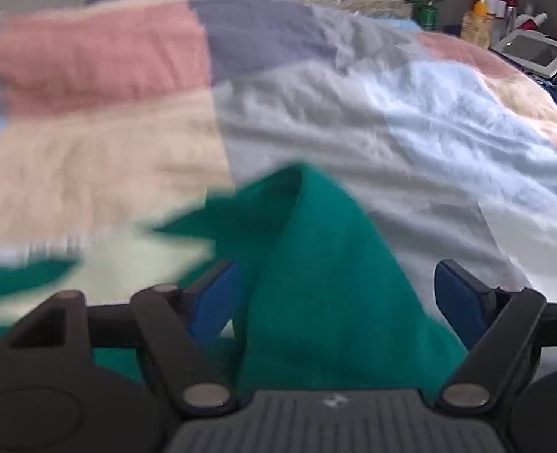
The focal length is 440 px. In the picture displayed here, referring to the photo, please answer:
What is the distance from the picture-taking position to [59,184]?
0.40 meters

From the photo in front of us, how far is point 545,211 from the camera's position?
327 millimetres

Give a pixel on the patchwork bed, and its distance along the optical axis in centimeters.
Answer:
[391, 127], 43.6 centimeters

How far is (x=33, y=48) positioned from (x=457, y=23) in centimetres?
96.1

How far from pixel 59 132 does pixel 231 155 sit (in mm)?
213

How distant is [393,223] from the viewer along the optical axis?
1.090 ft

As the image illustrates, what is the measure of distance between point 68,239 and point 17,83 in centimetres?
26.9

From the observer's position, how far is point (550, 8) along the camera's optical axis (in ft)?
3.03

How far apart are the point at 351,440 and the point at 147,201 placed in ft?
1.16

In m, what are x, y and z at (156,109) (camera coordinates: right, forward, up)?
(-0.139, 0.470, 0.126)

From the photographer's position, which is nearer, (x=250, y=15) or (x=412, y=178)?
(x=412, y=178)

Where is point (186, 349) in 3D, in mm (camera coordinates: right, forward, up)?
(-16, 75, -22)

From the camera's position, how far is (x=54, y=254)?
0.33 metres

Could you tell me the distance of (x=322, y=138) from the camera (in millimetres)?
428

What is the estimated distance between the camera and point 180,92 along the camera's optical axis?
1.595 ft

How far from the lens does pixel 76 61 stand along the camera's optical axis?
0.47m

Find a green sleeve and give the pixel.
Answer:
(331,271)

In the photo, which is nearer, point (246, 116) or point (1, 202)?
point (1, 202)

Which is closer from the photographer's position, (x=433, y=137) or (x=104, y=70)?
(x=433, y=137)
